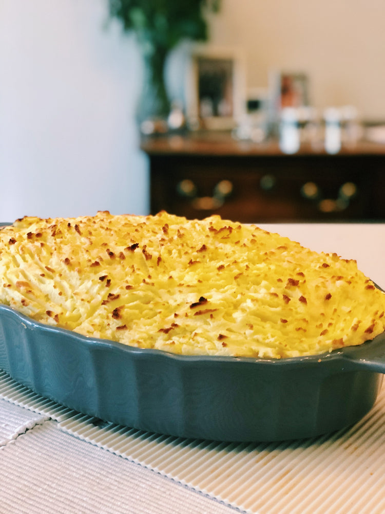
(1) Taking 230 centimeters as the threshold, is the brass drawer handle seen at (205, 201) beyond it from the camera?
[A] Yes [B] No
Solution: [B]
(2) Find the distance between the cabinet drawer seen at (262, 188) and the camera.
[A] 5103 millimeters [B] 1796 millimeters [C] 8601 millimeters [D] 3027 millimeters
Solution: [B]
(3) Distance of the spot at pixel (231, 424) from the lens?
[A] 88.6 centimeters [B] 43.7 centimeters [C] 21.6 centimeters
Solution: [A]
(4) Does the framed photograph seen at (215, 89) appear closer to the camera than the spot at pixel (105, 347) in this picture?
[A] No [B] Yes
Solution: [A]
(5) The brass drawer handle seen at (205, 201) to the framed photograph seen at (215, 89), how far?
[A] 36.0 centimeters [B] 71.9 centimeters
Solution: [A]
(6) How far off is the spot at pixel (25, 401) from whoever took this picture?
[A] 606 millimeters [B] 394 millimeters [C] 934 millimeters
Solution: [C]
